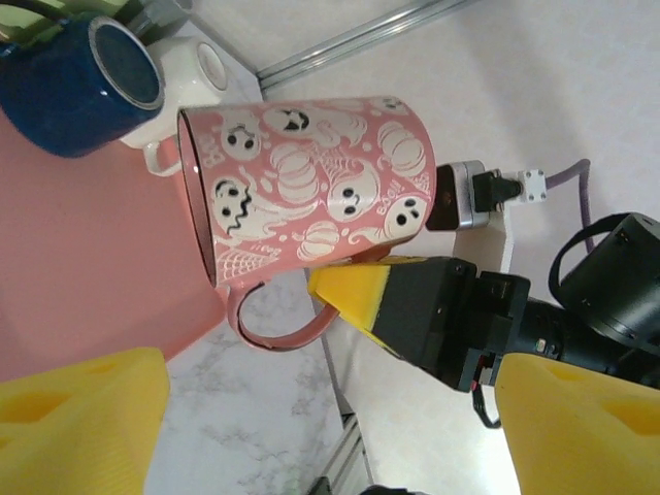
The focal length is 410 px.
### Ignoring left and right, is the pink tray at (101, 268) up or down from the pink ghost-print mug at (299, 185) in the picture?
down

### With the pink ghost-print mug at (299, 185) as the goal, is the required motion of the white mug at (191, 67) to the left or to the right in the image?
right

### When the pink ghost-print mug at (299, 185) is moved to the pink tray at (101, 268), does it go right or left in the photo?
left

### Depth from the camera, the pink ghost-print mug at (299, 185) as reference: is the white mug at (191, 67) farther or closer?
farther

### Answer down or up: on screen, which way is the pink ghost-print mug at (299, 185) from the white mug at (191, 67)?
down

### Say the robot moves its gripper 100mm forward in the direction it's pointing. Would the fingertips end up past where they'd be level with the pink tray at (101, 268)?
no

